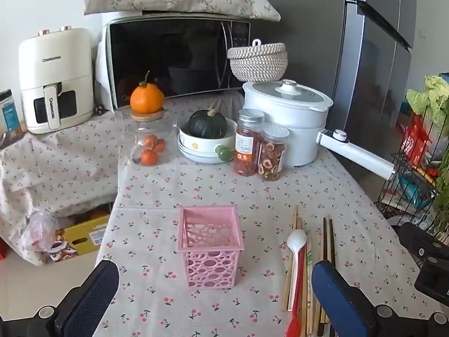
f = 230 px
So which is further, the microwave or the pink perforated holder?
The microwave sits farther back.
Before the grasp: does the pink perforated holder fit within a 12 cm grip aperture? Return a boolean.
true
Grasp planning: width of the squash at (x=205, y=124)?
Somewhere near 9.7 cm.
